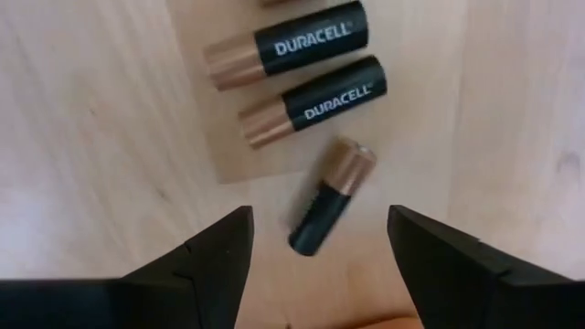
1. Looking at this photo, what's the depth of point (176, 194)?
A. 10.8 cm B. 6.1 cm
A. 10.8 cm
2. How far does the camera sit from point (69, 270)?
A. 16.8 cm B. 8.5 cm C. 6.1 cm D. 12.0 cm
D. 12.0 cm
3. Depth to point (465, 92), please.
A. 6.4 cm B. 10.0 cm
B. 10.0 cm
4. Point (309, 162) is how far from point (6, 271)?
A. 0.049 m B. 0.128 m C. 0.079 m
B. 0.128 m
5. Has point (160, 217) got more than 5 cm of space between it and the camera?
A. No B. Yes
B. Yes
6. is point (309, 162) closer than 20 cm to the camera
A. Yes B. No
A. Yes
